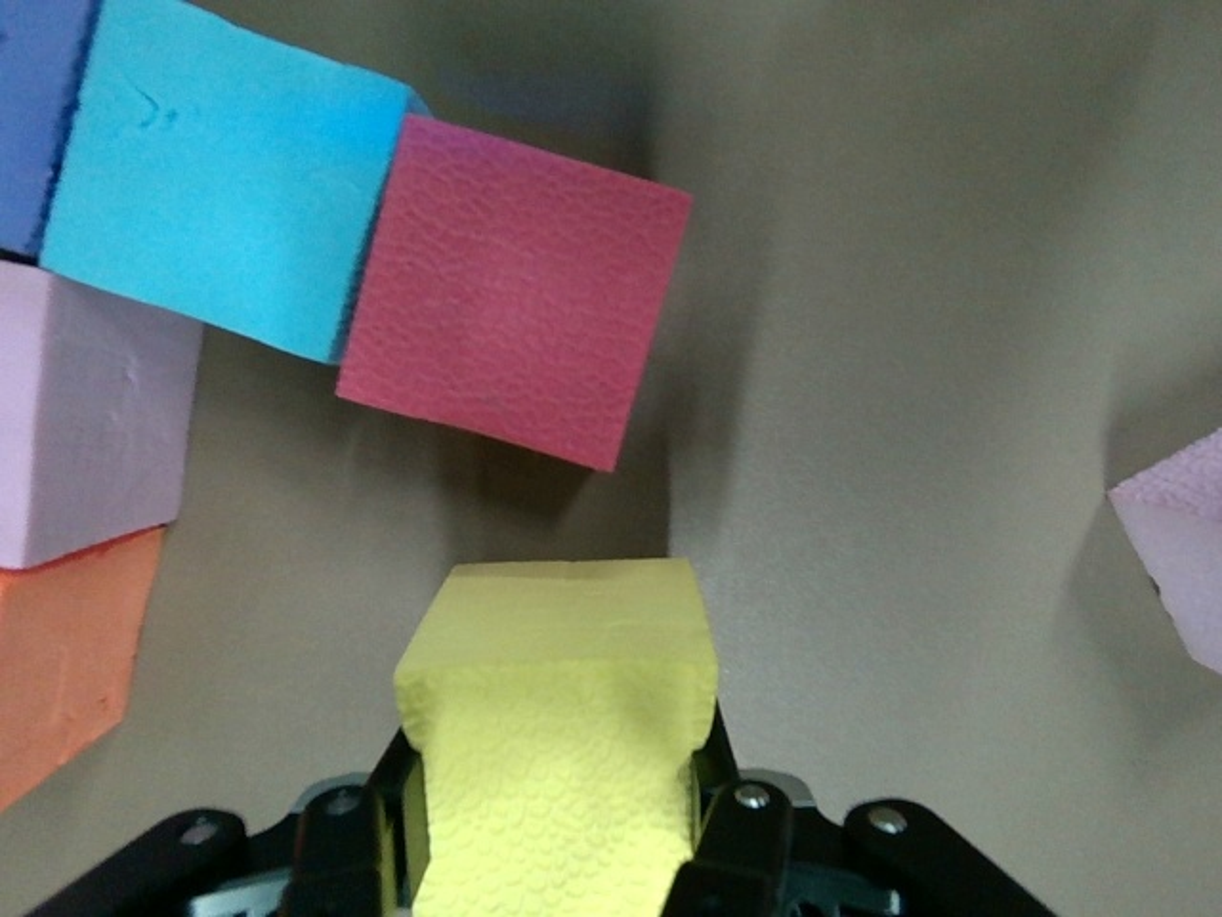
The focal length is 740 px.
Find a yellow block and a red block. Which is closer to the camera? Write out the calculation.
Yellow block: at (554, 744), depth ≈ 12.7 cm
Red block: at (512, 287), depth ≈ 15.0 cm
Comparison: 12.7 < 15.0
Answer: yellow block
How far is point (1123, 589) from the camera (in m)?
0.226
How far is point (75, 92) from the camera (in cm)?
14.4
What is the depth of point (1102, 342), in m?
0.217
